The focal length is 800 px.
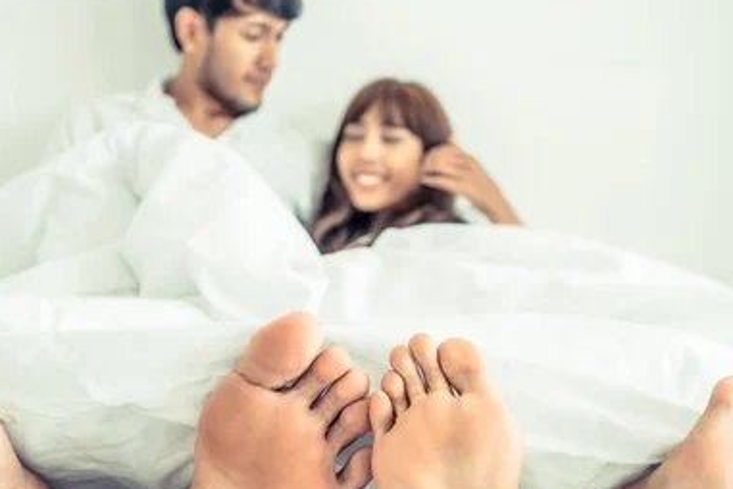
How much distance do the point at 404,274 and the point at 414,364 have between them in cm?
36

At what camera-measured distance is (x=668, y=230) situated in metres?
1.31

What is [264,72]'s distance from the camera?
128 centimetres

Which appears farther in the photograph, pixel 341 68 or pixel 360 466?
pixel 341 68

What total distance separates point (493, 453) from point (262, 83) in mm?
934

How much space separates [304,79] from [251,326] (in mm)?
896

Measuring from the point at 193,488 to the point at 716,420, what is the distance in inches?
12.5

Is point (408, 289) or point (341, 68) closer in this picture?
point (408, 289)

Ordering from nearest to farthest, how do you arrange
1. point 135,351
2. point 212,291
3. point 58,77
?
point 135,351
point 212,291
point 58,77

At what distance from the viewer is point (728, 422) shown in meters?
0.48

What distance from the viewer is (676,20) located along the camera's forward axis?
52.5 inches

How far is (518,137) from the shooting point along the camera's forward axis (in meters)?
1.34

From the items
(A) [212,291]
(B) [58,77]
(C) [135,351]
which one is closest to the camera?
(C) [135,351]

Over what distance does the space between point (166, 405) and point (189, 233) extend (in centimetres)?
29

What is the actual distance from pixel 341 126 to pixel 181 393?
2.73 feet

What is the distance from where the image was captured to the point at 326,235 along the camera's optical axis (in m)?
1.25

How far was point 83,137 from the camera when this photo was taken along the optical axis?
1.16m

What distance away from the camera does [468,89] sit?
1334mm

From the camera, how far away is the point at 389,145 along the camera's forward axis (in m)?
1.24

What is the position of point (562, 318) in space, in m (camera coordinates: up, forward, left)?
(-0.05, 0.59, -0.14)

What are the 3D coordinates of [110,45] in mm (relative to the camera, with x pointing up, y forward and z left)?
(316, 1270, 407)

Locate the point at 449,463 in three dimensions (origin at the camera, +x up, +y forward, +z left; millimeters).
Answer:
(-129, 470, -49)

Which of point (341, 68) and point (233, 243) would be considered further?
point (341, 68)
